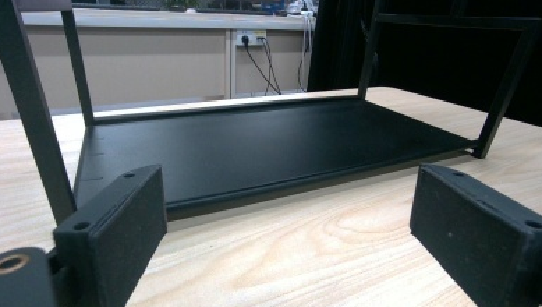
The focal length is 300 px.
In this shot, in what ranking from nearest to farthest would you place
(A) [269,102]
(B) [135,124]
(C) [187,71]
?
(B) [135,124], (A) [269,102], (C) [187,71]

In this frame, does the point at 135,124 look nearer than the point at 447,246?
No

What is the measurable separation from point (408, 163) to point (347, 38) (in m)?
1.241

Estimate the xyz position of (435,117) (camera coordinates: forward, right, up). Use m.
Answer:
(0.453, 0.244, 0.053)

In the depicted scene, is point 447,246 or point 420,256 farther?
point 420,256

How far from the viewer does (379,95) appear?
0.568 metres

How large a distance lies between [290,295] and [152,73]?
1493mm

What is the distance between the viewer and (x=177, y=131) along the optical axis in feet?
1.025

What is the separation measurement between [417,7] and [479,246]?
1.363 m

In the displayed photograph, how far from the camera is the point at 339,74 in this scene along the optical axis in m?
1.488

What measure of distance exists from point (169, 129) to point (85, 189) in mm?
126

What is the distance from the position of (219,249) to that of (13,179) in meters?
0.189

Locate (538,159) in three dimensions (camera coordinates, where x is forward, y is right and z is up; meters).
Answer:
(0.326, 0.284, -0.007)

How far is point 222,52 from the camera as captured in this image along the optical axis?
1562mm

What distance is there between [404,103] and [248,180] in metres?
0.390

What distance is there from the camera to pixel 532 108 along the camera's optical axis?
2.802 ft

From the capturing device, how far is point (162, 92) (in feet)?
4.940

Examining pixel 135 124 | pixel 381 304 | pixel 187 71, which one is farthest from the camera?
pixel 187 71

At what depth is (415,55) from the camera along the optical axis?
1.224 meters

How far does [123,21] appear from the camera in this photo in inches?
49.96

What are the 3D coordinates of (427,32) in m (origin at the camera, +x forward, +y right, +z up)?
(1.166, 0.596, 0.461)

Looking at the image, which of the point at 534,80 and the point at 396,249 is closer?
the point at 396,249

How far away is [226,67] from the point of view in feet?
5.277
